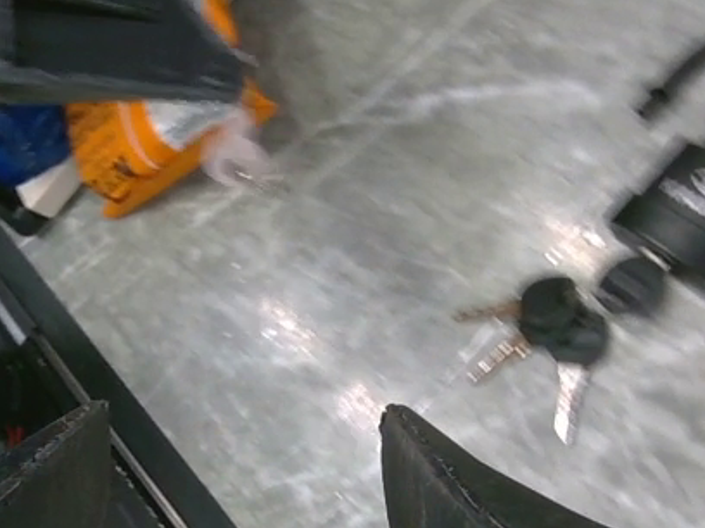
Question: After the wrist spins the camera 180 degrees about its viewing axis, where does the black padlock seen at (x=702, y=201) appear, right or left?
Answer: left

Question: If I crop a thin strip at a time from the right side, which of the key seen at (x=555, y=323) or the black padlock seen at (x=702, y=201) stays in the picture longer?
Answer: the key

Question: If only the left half of the picture were kept, would the key seen at (x=555, y=323) be cropped out?
Answer: yes

